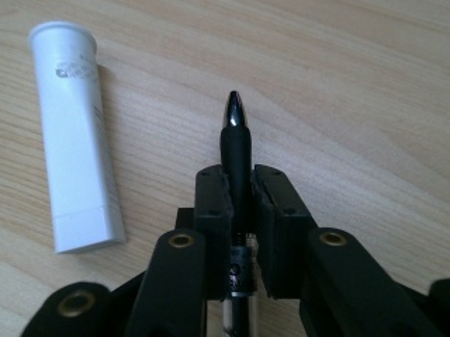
the depth at the table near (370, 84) in cm? Answer in a sentence.
The depth is 14.0 centimeters.
Estimate the white tube's real width, not how big it looks in the image. Give it in cm. Tell me briefly.
Maybe 2.1 centimeters.
Between the black pen near (236, 143) and the table, what's the distance in cm? Answer in a sentence.
I get 8.3 centimeters.
